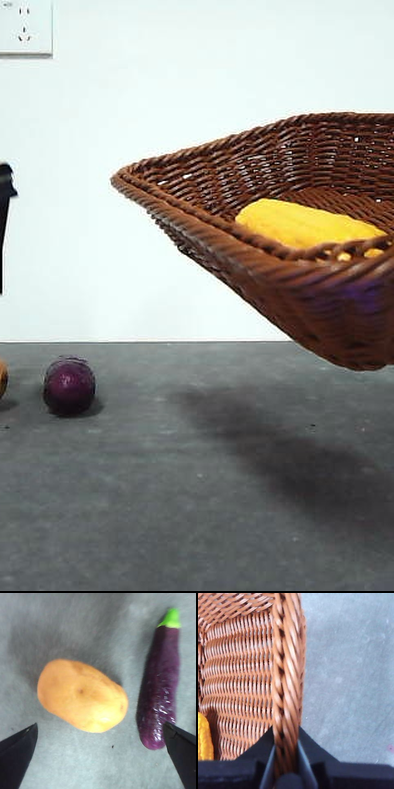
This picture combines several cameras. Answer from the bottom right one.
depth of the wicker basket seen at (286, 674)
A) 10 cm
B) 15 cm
A)
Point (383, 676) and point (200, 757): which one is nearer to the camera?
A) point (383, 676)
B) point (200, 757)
B)
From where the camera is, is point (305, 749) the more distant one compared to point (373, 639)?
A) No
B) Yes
A)
